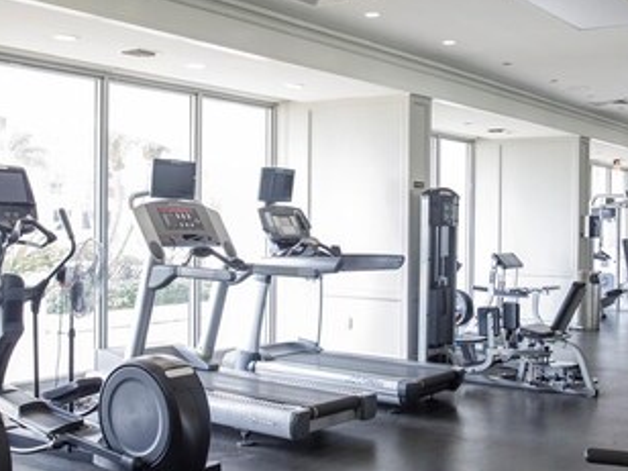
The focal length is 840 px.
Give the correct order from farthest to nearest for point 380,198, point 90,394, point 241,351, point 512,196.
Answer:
point 512,196 → point 380,198 → point 241,351 → point 90,394

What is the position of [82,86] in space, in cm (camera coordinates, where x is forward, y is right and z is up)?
(729, -198, 128)

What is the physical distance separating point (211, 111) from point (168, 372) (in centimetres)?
442

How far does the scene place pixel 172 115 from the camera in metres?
8.11

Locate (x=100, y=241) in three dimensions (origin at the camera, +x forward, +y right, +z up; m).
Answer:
(7.37, -1.84, -0.05)

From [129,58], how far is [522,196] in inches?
274

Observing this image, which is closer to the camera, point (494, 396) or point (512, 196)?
point (494, 396)

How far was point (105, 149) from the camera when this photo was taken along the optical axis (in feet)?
24.3

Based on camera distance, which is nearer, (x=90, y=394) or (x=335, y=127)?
(x=90, y=394)

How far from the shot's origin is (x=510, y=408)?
656cm

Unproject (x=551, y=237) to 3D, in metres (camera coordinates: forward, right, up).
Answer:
(11.72, 3.36, -0.03)

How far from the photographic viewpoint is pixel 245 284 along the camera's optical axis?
8.83 meters

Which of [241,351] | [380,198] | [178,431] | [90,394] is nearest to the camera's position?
[178,431]

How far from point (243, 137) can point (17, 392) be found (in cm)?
415

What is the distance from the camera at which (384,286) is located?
26.9ft

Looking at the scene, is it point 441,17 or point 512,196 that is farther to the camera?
point 512,196

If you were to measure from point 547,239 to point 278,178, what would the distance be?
627 centimetres

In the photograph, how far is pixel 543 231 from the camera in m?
11.8

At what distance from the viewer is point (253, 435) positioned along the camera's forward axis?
222 inches

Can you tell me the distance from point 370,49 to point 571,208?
5.34m

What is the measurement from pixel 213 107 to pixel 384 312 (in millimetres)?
2687

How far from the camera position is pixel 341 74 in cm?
710

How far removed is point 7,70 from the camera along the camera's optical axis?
265 inches
